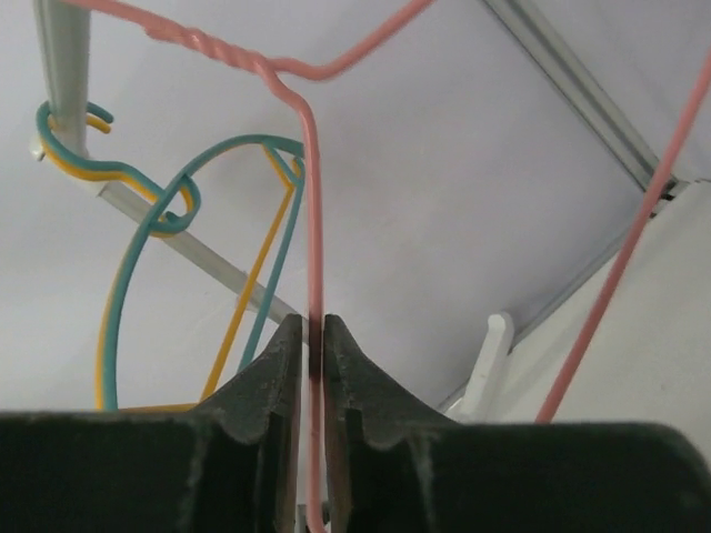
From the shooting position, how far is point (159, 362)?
0.66 meters

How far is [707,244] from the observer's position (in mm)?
540

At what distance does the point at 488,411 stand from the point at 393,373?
155 mm

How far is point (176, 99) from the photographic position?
0.54 m

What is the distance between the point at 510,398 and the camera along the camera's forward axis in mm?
610

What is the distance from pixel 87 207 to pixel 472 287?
1.711 ft

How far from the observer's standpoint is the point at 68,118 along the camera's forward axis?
26.6cm

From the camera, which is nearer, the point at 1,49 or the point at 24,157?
the point at 1,49

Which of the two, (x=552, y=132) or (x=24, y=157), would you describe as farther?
(x=552, y=132)

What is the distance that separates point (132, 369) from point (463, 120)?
0.56 meters

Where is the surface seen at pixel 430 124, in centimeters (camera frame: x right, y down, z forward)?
(9.1, -17.5, 60.0)

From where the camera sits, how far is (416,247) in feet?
2.16

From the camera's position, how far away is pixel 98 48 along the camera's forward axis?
500mm

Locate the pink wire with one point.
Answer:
[310, 200]

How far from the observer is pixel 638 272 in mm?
584

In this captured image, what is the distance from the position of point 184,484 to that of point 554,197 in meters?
0.70

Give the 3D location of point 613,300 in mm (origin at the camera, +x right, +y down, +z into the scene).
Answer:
(303, 40, 587)

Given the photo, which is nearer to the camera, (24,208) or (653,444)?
(653,444)
